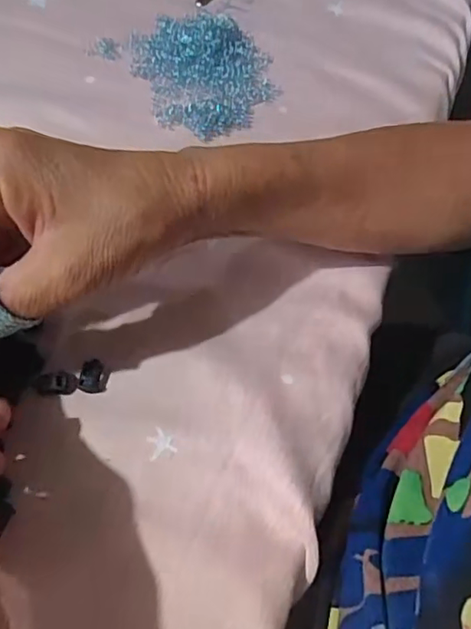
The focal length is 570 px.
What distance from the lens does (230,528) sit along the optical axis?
0.251 metres

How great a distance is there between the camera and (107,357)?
0.288 meters

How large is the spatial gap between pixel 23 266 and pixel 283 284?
0.472 feet

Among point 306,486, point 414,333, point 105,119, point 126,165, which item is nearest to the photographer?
point 126,165

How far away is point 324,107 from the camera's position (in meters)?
0.393

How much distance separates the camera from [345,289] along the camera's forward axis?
0.316 meters

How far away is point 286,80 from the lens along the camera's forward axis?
0.397m

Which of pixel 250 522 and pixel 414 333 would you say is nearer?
pixel 250 522

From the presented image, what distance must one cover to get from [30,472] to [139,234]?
12.0 cm

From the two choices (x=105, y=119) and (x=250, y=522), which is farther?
(x=105, y=119)

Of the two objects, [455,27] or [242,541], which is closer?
[242,541]

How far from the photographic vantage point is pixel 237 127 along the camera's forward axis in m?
0.373

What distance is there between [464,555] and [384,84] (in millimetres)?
328

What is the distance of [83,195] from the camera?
21.9 centimetres

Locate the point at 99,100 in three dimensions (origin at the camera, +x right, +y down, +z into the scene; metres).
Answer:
(-0.096, -0.151, 0.383)

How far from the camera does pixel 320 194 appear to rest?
0.893ft

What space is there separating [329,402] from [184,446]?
0.072 m

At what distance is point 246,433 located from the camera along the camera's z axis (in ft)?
0.871

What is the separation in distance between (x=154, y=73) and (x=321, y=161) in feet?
0.624

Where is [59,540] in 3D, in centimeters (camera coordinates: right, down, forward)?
(-7.2, 9.0, 24.5)

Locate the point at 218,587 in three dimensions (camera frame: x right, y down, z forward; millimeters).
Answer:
(-7, 108, 243)

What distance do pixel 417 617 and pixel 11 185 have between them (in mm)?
220

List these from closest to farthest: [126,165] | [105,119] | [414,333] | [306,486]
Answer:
[126,165], [306,486], [105,119], [414,333]
